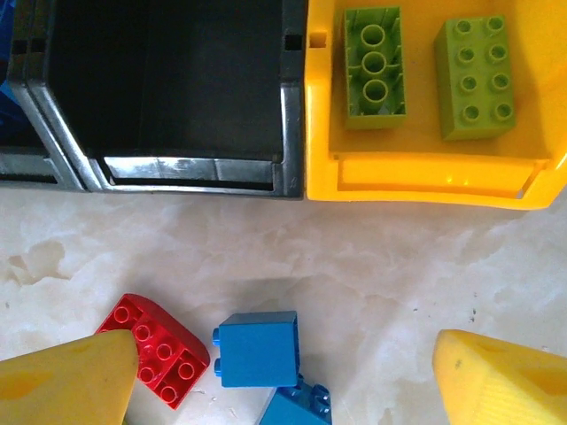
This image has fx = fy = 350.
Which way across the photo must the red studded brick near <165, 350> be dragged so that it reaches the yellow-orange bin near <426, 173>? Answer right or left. Right.
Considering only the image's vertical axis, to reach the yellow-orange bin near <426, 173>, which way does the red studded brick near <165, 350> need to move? Up.
